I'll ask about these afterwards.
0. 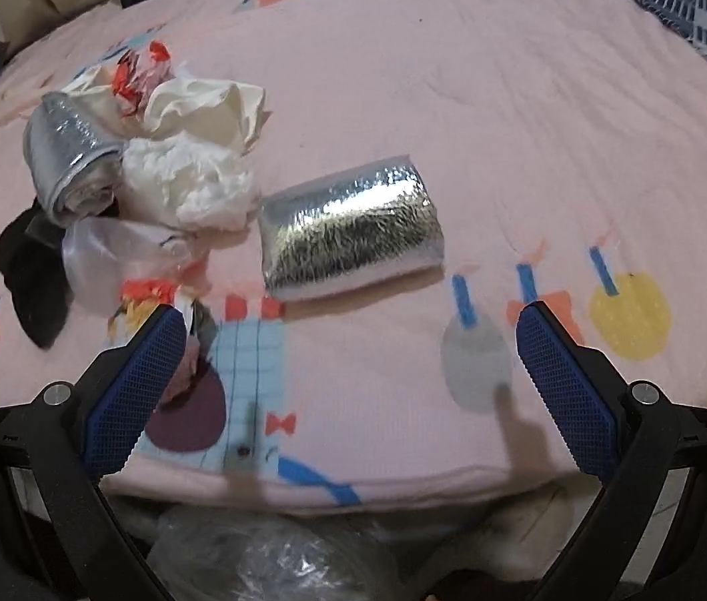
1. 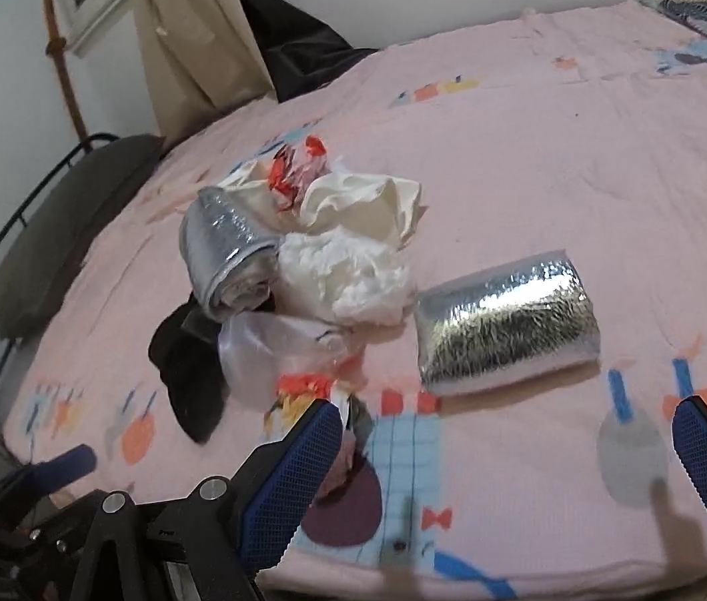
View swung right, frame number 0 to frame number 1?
No
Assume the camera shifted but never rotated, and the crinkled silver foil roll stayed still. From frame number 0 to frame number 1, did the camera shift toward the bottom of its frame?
No
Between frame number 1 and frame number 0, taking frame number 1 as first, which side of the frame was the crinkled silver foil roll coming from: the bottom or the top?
The bottom
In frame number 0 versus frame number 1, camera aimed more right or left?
Right
